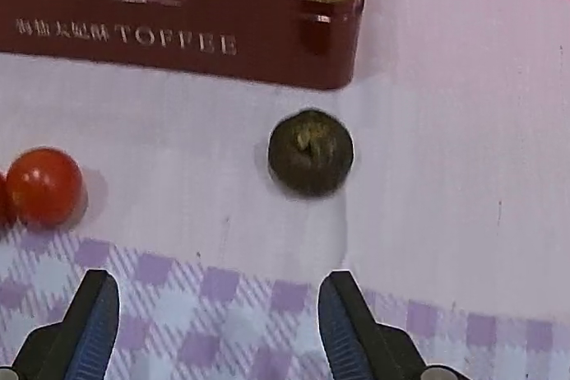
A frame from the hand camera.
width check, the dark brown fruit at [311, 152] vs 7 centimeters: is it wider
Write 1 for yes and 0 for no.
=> 0
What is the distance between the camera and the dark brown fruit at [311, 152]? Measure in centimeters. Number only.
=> 19.0
